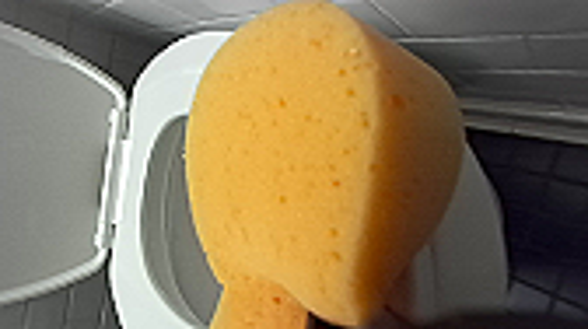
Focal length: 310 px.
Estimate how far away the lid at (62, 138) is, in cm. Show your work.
Real span ≈ 32.7 cm
Edge pixels: (62, 285), (63, 50)
Span in pixels = √((63 - 62)² + (285 - 50)²) = 235 px
Depth = focal length · real span / span in pixels = 310 · 32.7 / 235 = 43.1 cm
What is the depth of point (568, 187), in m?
0.428
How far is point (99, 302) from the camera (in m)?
0.782
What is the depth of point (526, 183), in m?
0.461
